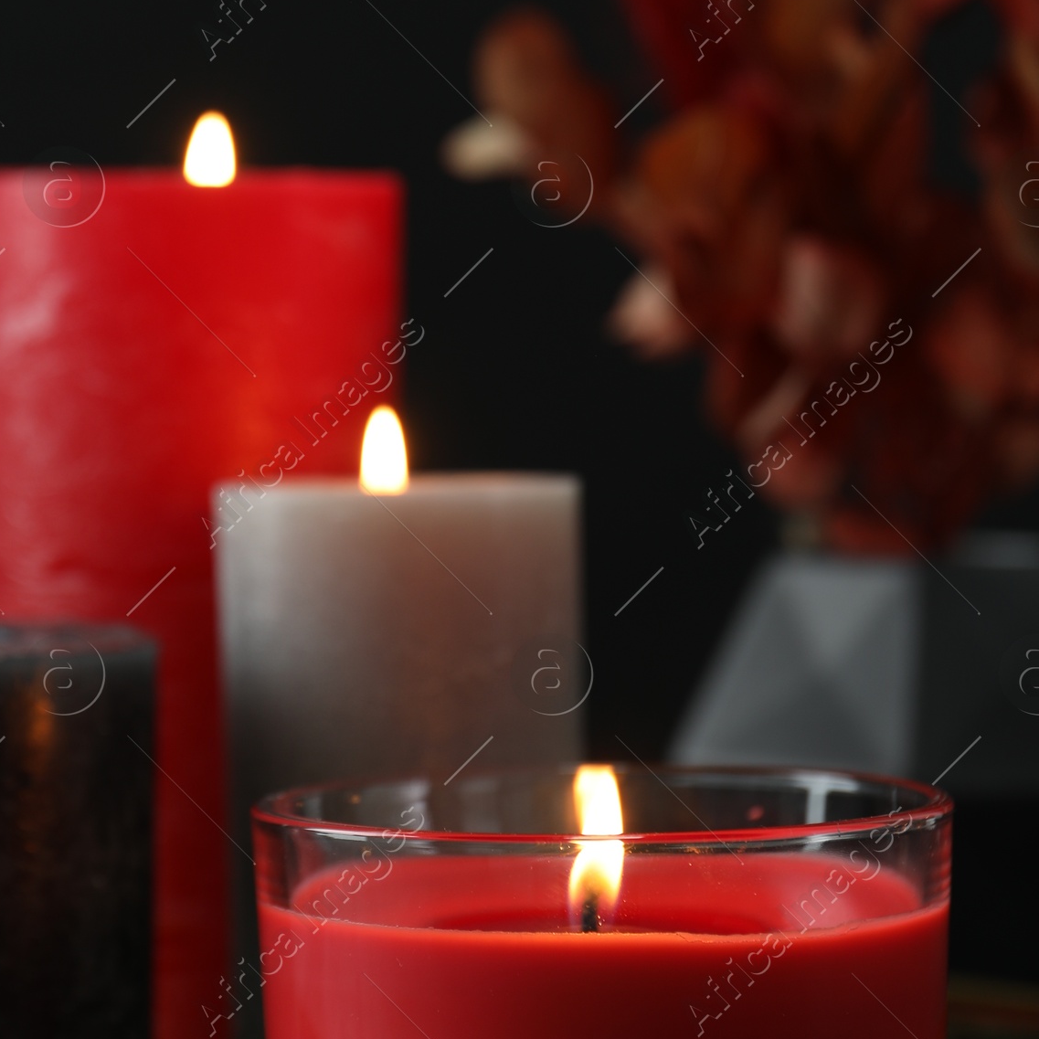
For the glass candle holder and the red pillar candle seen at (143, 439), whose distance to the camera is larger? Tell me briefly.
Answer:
The red pillar candle, I'd say.
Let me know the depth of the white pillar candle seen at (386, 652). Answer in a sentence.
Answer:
That's 600 mm.
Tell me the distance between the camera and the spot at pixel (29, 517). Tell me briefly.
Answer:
About 635 mm.
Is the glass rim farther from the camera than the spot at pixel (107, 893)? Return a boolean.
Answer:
False
